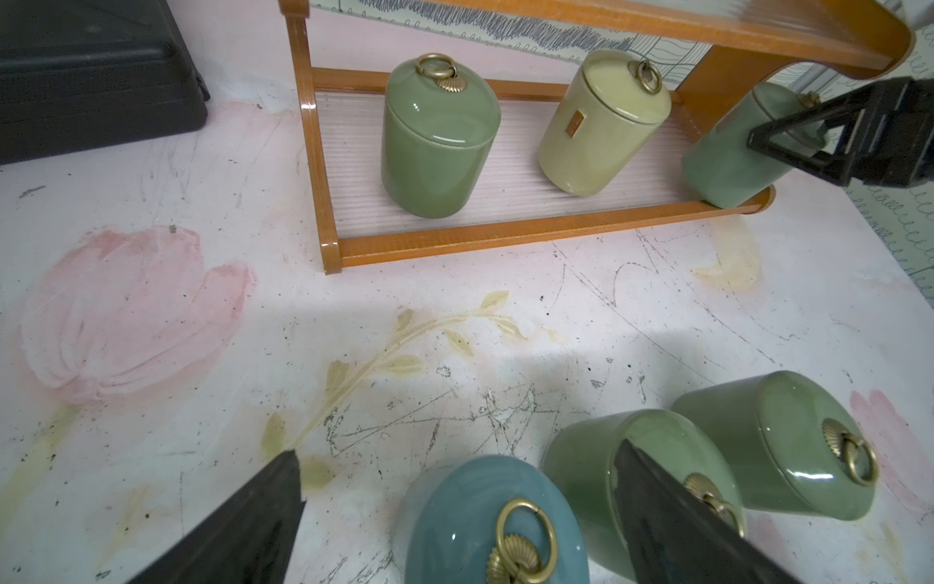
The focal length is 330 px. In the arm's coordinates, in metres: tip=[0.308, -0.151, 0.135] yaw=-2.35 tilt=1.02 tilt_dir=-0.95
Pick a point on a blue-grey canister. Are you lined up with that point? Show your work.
Blue-grey canister: pixel (485, 511)
Spot straight below the gripper: (409, 479)
Gap right in the image ~ 0.020 m
Gap up in the image ~ -0.011 m
Image right, in the arm's axes = (cos(yaw), sin(yaw)) = (cos(-2.35), sin(-2.35)) = (-0.703, -0.711)
Image up, in the arm's axes = (-sin(yaw), cos(yaw)) = (0.711, -0.703)
Move = gap right * image right + gap up * image up = 0.020 * (-0.703, -0.711) + (-0.011) * (0.711, -0.703) = (-0.022, -0.006) m
Target = tip + move = (0.308, -0.151) + (-0.022, -0.006) = (0.286, -0.157) m
Distance to move = sqrt((-0.022)**2 + (-0.006)**2) = 0.023 m
Lined up (within 0.02 m)? 0.023 >= 0.02, so no
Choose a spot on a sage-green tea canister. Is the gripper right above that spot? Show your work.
Sage-green tea canister: pixel (722, 156)
Spot straight below the gripper: (409, 479)
Gap right in the image ~ 0.282 m
Gap up in the image ~ 0.258 m
Image right, in the arm's axes = (cos(yaw), sin(yaw)) = (cos(-2.35), sin(-2.35)) = (-0.703, -0.711)
Image up, in the arm's axes = (-sin(yaw), cos(yaw)) = (0.711, -0.703)
Move = gap right * image right + gap up * image up = 0.282 * (-0.703, -0.711) + 0.258 * (0.711, -0.703) = (-0.015, -0.382) m
Target = tip + move = (0.308, -0.151) + (-0.015, -0.382) = (0.293, -0.533) m
Distance to move = sqrt((-0.015)**2 + (-0.382)**2) = 0.382 m
Lined up (within 0.02 m)? 0.382 >= 0.02, so no
